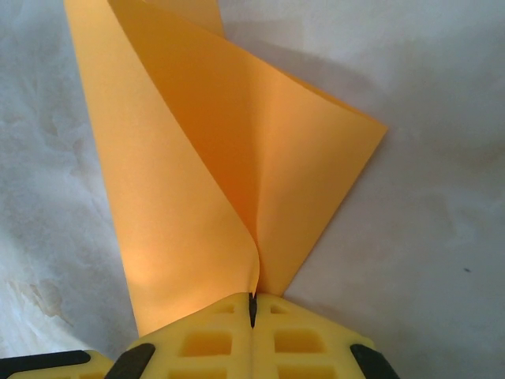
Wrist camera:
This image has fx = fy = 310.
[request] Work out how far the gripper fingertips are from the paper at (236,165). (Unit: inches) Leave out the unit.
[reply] 1.7
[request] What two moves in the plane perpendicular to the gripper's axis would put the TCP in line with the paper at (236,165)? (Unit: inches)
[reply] left 0.2, up 1.7
